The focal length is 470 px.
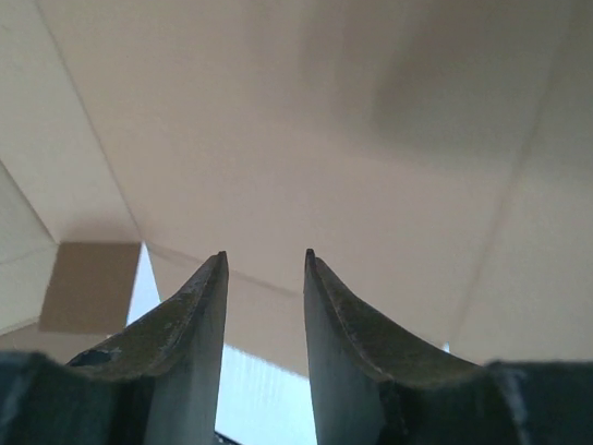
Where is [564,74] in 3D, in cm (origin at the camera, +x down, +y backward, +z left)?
(-4.6, -14.7, -8.2)

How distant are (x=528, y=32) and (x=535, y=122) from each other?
0.030 metres

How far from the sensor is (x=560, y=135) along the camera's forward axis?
15.8cm

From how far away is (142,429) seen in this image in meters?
0.050

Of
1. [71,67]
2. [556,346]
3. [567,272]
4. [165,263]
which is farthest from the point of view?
[165,263]

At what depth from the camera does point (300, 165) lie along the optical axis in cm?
20.7

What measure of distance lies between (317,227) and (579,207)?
0.105 metres

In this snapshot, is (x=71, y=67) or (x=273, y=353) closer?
(x=71, y=67)

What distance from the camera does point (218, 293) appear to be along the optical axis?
0.118 metres

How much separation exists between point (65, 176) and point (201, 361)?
9.43 inches

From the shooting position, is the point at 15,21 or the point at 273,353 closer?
the point at 15,21

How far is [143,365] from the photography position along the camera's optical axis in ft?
0.221

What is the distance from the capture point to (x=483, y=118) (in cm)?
16.4

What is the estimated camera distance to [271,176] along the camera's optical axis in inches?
8.56

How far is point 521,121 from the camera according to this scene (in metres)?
0.160

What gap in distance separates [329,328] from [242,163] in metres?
0.142

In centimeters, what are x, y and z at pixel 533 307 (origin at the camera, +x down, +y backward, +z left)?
(3.5, -19.8, -9.7)
